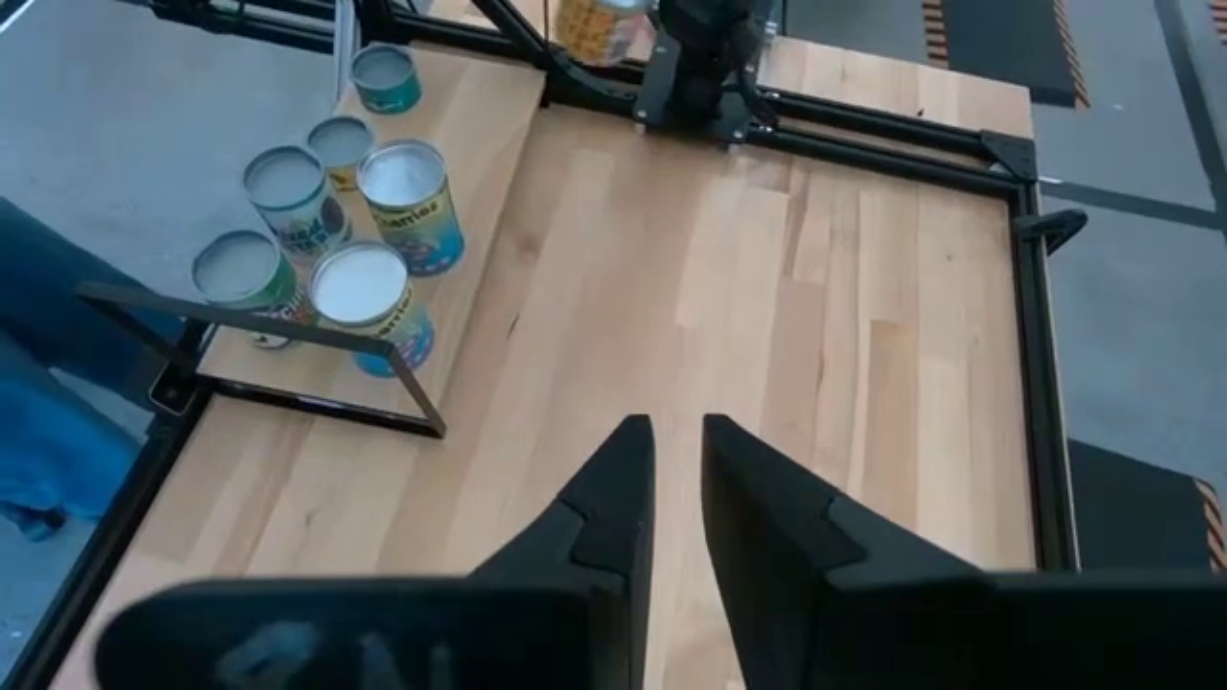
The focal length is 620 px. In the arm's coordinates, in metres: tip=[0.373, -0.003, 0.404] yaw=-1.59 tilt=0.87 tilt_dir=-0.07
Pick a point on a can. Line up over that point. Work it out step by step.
Can: at (403, 171)
Spot straight below the gripper: (591, 628)
Error right in the image ≈ -0.159 m
Error up in the image ≈ 0.312 m
Image right, in the arm's axes = (cos(yaw), sin(yaw)) = (cos(-1.59), sin(-1.59)) = (-0.019, -1.000)
Image up, in the arm's axes = (-sin(yaw), cos(yaw)) = (1.000, -0.019)
Move = error right * image right + error up * image up = -0.159 * (-0.019, -1.000) + 0.312 * (1.000, -0.019) = (0.315, 0.153) m
Goal = tip + move = (0.373, -0.003) + (0.315, 0.153) = (0.688, 0.150) m
Length of the move = sqrt(0.315^2 + 0.153^2) = 0.350 m
Lined up before moving (within 0.02 m)? 0.350 >= 0.02, so no
